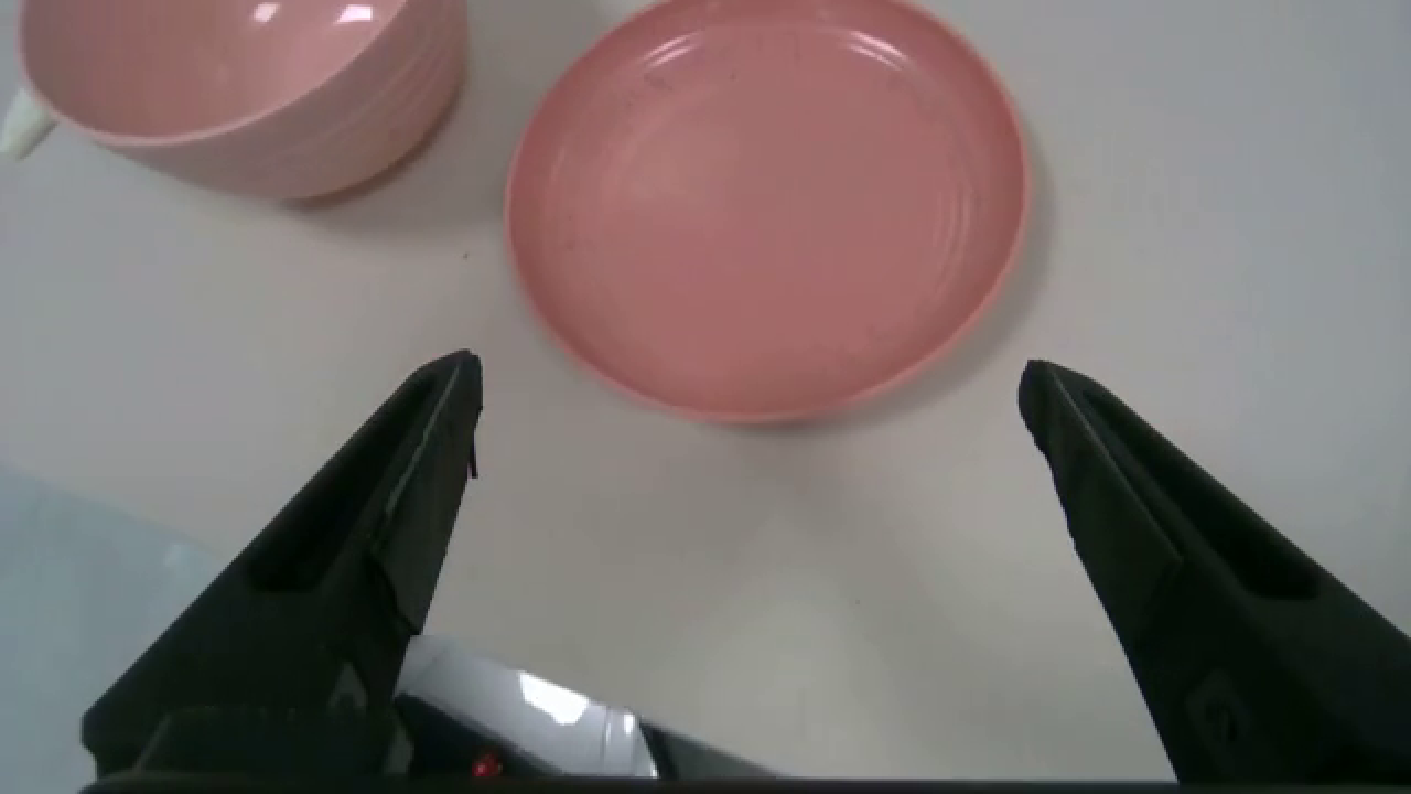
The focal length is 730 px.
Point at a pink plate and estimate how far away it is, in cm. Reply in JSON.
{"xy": [766, 201], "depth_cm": 28.1}
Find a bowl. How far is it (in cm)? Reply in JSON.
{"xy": [261, 73], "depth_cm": 31.2}
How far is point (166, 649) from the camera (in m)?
0.068
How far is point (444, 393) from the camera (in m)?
0.111
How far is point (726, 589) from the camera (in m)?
0.232
